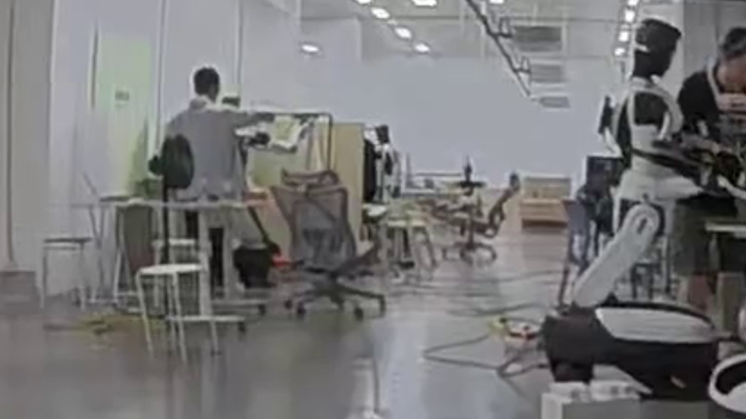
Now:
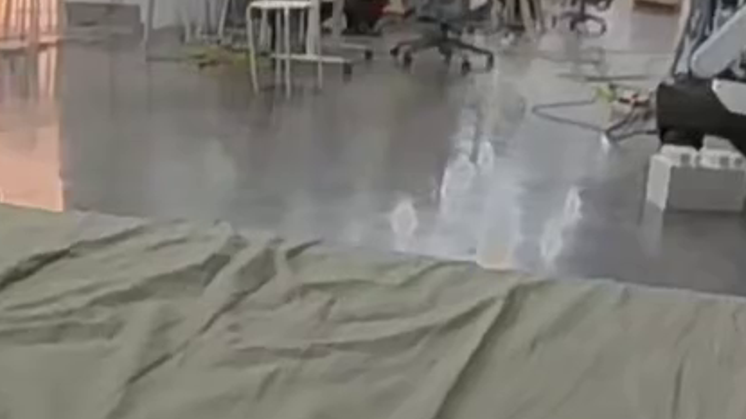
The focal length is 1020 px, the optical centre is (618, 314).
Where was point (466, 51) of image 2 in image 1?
[358, 297]
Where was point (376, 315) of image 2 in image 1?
out of view
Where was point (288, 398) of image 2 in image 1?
out of view
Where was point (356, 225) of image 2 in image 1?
out of view
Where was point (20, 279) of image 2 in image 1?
out of view
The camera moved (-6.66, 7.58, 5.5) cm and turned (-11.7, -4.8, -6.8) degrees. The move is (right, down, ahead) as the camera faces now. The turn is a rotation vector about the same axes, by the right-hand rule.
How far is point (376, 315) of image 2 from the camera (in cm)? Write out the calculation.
In image 1: out of view, so can't triangulate
Depth by eye ~ 83.1 cm
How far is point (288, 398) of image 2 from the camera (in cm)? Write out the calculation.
In image 1: out of view, so can't triangulate
Depth by eye ~ 66.4 cm
